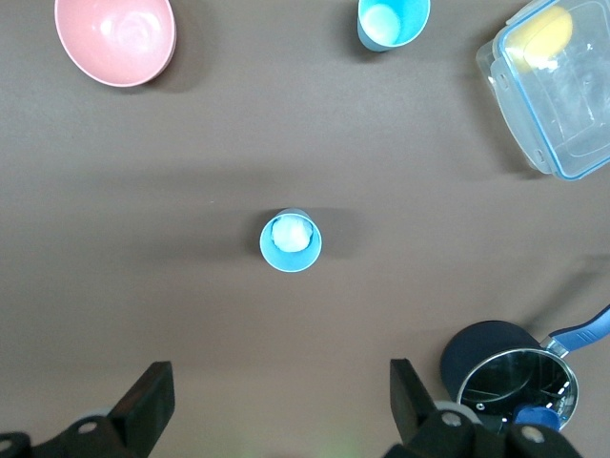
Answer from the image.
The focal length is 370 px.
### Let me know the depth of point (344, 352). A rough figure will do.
Roughly 0.59m from the viewpoint.

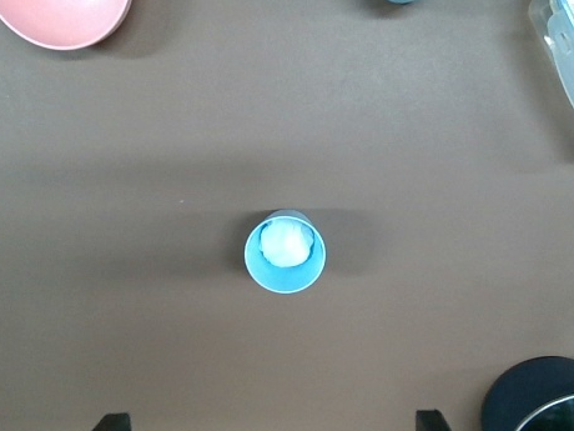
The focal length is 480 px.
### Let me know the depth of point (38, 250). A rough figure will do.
Roughly 0.55m from the viewpoint.

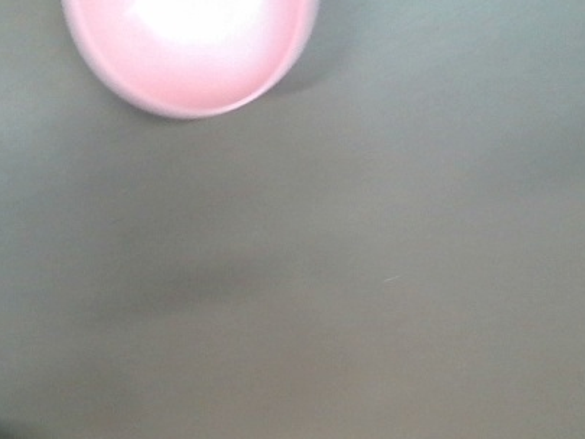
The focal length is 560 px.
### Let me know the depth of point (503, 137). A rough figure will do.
Roughly 0.38m from the viewpoint.

